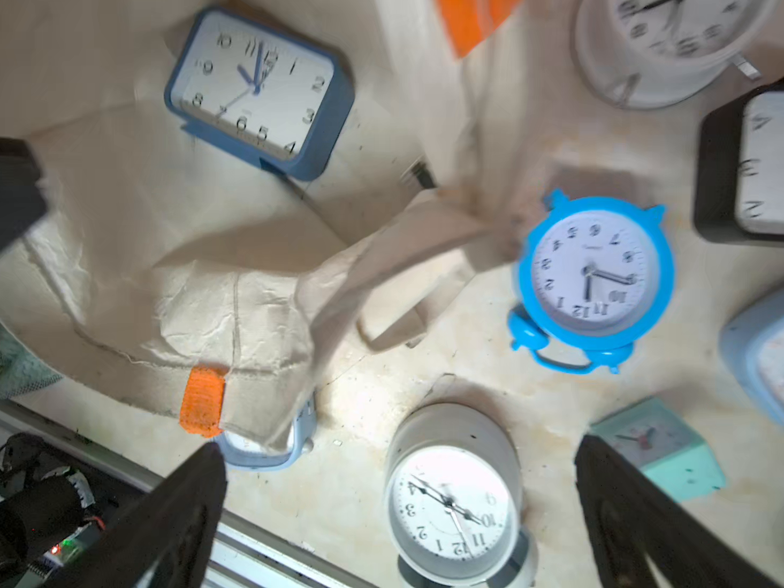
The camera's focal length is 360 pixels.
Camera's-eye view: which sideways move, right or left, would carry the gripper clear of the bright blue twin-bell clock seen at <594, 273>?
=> left
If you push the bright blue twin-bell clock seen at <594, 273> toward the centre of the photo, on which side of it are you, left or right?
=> right
